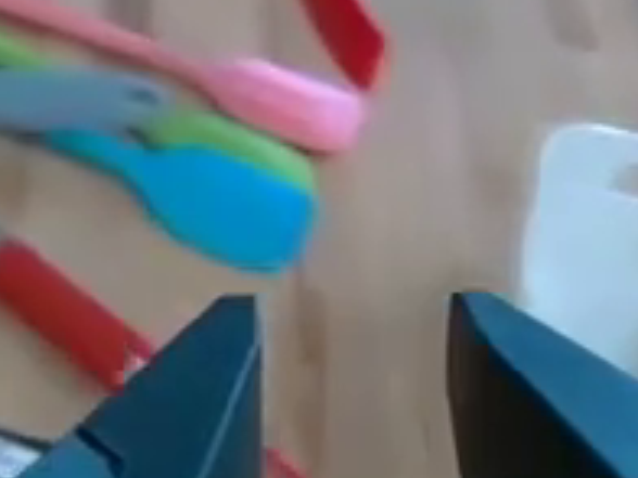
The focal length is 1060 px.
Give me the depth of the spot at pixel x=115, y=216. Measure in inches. The spot at pixel x=115, y=216 sits about 15.5 inches away.
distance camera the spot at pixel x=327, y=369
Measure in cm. Looks like 38.5 centimeters.
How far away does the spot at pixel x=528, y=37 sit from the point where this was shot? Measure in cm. Its depth is about 50.9 centimeters.
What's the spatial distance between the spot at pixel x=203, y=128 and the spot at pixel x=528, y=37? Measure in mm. They're about 181 millimeters apart.
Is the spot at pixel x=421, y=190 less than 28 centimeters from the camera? no
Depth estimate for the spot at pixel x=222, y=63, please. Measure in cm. Somewhere near 44.1 centimeters.
